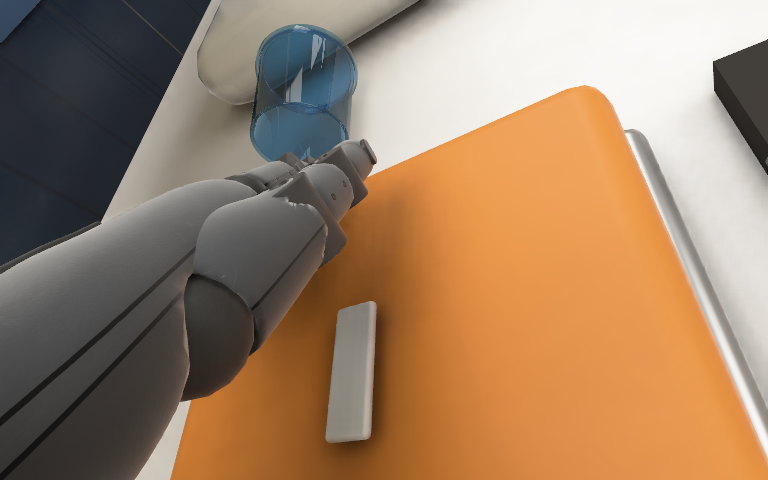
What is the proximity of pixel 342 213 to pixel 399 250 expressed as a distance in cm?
5.5

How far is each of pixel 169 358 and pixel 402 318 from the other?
0.353ft

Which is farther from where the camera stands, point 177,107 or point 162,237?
point 177,107

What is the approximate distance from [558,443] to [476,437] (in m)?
0.02

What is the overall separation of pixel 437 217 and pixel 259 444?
0.12 metres

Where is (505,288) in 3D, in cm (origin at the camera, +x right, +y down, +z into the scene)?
(4.1, 1.6, 15.1)

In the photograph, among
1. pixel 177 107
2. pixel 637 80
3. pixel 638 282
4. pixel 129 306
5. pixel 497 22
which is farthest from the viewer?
pixel 177 107

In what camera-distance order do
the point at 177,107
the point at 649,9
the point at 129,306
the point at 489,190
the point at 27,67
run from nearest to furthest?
the point at 129,306 < the point at 489,190 < the point at 649,9 < the point at 177,107 < the point at 27,67

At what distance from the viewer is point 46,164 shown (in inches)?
31.53

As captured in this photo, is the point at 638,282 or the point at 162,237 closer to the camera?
the point at 162,237

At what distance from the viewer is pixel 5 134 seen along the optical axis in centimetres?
75.9

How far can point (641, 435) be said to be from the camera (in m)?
0.11

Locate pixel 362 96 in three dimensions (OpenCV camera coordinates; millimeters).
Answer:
(-21, -140, 435)

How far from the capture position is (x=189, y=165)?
59.7 centimetres

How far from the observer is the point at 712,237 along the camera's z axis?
0.653 feet

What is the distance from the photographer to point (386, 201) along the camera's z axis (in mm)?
208

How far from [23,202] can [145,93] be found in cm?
39.7

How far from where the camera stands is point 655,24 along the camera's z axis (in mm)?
279

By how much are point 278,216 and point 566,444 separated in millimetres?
95

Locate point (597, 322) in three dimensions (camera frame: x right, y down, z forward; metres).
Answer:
(0.062, 0.024, 0.129)

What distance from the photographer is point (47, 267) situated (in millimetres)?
68

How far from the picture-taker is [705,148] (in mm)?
221

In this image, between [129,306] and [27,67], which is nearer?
[129,306]
